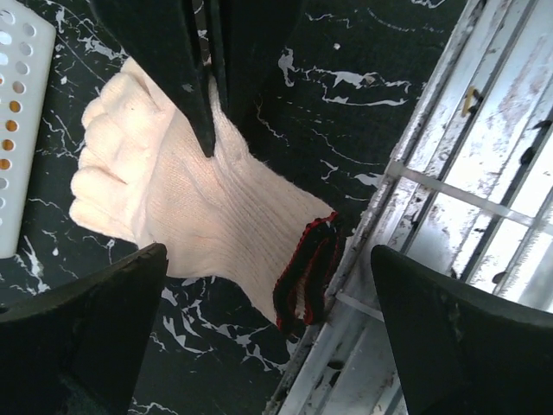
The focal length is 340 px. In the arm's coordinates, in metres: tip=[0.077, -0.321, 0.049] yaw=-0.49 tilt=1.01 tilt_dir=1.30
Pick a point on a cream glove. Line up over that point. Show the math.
Cream glove: pixel (229, 220)
Where the gripper would land: (268, 252)
Gap right in the picture: about -0.012 m
Gap up in the picture: about 0.014 m
Picture right, in the arm's axes = (cos(yaw), sin(yaw)) = (cos(-0.49), sin(-0.49)) = (0.882, -0.471)
Picture up, in the arm's axes = (-sin(yaw), cos(yaw)) = (0.471, 0.882)
Move = gap right * picture right + gap up * picture up = -0.012 * (0.882, -0.471) + 0.014 * (0.471, 0.882) = (-0.004, 0.018) m
Target = tip + move = (0.077, -0.321) + (-0.004, 0.018) = (0.073, -0.303) m
Length of the move = sqrt((-0.004)^2 + 0.018^2) = 0.018 m
Lined up already (within 0.02 m)? 0.018 < 0.02, so yes
